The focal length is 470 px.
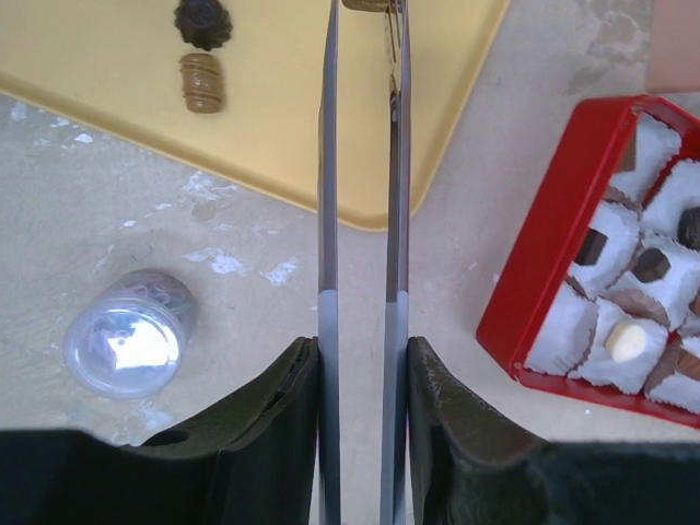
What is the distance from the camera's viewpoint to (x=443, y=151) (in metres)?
0.297

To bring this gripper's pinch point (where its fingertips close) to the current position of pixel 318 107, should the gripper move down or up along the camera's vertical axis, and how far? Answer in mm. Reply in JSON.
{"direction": "up", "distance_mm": 121}

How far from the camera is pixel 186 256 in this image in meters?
0.307

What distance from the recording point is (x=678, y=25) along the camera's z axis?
0.289 meters

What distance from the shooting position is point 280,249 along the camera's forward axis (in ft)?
1.033

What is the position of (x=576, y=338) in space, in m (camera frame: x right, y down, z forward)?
(0.179, 0.060, 0.356)

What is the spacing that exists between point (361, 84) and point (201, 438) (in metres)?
0.261

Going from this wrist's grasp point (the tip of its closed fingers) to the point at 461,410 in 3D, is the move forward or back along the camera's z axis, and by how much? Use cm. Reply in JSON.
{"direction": "back", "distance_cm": 6.3}

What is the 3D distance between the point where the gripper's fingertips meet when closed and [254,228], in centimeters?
18.0

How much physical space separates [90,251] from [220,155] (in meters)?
0.098

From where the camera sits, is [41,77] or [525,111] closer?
[41,77]

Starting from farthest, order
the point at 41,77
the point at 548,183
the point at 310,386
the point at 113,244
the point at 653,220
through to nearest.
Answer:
1. the point at 653,220
2. the point at 548,183
3. the point at 113,244
4. the point at 41,77
5. the point at 310,386

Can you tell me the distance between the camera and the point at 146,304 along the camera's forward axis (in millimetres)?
260

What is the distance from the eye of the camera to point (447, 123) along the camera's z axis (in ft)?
0.977

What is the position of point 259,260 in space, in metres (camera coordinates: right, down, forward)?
(-0.058, -0.001, 0.315)

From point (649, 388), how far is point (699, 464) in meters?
0.423

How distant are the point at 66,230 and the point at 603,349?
0.386m

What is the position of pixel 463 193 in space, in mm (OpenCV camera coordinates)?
(79, -48, 324)

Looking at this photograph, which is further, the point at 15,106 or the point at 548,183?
the point at 548,183

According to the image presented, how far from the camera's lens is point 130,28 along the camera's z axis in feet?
0.872

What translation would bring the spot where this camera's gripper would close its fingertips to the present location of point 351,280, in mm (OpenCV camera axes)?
(-3, -14, 180)

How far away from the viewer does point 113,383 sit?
26.8cm

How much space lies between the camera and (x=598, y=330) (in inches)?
13.90

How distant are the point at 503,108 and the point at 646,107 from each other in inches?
3.58

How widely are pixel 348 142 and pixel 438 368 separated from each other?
0.216 m

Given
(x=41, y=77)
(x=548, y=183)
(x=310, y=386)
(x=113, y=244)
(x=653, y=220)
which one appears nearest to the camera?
(x=310, y=386)

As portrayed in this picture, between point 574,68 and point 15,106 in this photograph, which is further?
point 574,68
